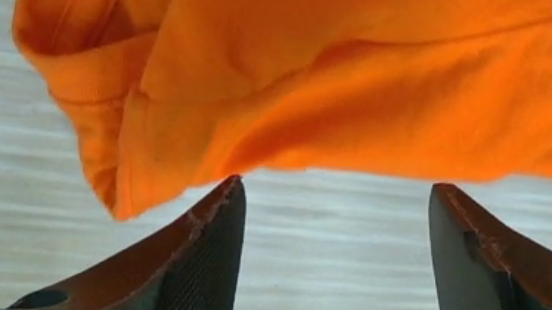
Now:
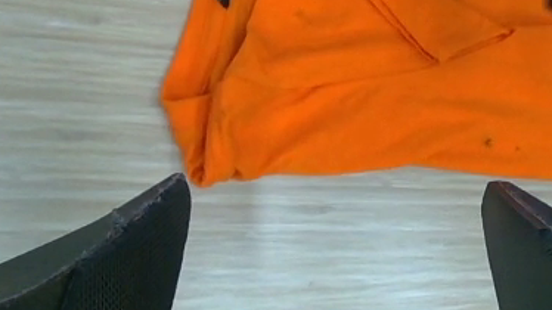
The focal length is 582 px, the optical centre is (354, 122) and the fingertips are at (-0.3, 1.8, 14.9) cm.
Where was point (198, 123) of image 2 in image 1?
[103, 100]
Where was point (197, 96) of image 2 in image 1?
[91, 48]
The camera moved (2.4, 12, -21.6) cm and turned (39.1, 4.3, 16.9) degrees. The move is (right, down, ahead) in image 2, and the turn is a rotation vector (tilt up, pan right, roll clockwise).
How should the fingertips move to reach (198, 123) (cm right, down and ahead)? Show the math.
In image 1: (103, 100)
Lens distortion: small
With the camera's turn undone = (103, 100) rotated by (-39.1, -4.3, -16.9) degrees = (38, 689)
Parallax in y = 689 − 123 = 566 px
Pixels from centre = 689 − 122 = 567 px
Depth = (focal length × move down − pixels from centre × move ahead) ÷ parallax = (582 × 12 − 567 × (-21.6)) ÷ 566 = (6984 − (-12247.2)) ÷ 566 = 19231.2 ÷ 566 = 34.0 cm
Right of the camera = (x − centre x) × depth ÷ focal length = (198 − 354) × 34.0 ÷ 582 = -9.1 cm
Down from the camera = (y − centre y) × depth ÷ focal length = (123 − 122) × 34.0 ÷ 582 = 0.1 cm
Offset = (right, down, depth) − fingertips = (-9.1, 0.1, 34.0) − (-0.3, 1.8, 14.9) = (-8.8, -1.7, 19.1) cm
Is that point where the fingertips would close? no
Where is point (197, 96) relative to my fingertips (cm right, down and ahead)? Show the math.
In image 1: (91, 48)
Lens distortion: small
With the camera's turn undone = (91, 48) rotated by (-39.1, -4.3, -16.9) degrees = (24, 606)
Parallax in y = 606 − 96 = 510 px
Pixels from centre = 606 − 122 = 484 px
Depth = (focal length × move down − pixels from centre × move ahead) ÷ parallax = (582 × 12 − 484 × (-21.6)) ÷ 510 = (6984 − (-10454.4)) ÷ 510 = 17438.4 ÷ 510 = 34.2 cm
Right of the camera = (x − centre x) × depth ÷ focal length = (197 − 354) × 34.2 ÷ 582 = -9.2 cm
Down from the camera = (y − centre y) × depth ÷ focal length = (96 − 122) × 34.2 ÷ 582 = -1.5 cm
Offset = (right, down, depth) − fingertips = (-9.2, -1.5, 34.2) − (-0.3, 1.8, 14.9) = (-8.9, -3.3, 19.3) cm
Is that point where the fingertips would close? no
